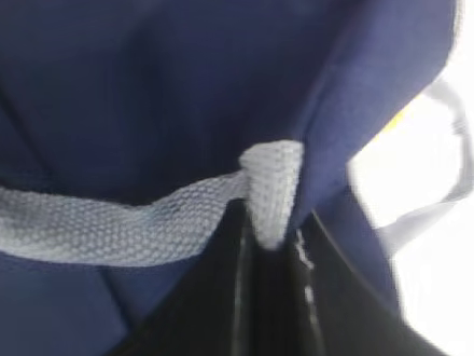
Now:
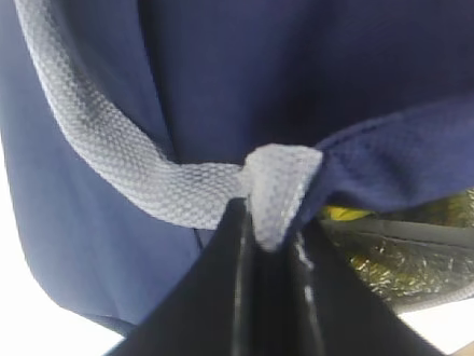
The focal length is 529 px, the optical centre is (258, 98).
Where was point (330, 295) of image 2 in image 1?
on the gripper
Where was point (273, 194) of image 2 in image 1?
moved
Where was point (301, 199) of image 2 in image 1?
moved
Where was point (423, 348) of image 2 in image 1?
on the gripper
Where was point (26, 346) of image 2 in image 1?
out of view
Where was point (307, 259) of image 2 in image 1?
on the gripper
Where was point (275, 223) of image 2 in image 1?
moved
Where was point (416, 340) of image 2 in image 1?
on the gripper
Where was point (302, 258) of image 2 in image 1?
on the gripper
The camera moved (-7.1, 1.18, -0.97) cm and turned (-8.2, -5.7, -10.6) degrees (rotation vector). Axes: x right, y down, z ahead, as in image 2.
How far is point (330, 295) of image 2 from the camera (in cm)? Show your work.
In image 1: it moves with the camera, so can't triangulate
Estimated depth ≈ 7.9 cm
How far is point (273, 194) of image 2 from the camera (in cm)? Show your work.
In image 1: it moved, so can't triangulate
Estimated depth ≈ 10.2 cm
